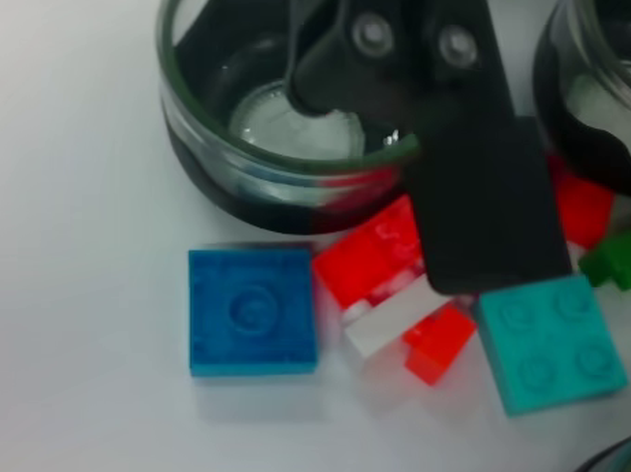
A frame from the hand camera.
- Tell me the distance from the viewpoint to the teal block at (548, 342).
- 0.216 m
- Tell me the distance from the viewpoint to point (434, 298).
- 0.211 m
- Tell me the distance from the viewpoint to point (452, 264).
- 0.132 m
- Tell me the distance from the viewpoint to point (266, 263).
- 0.212 m
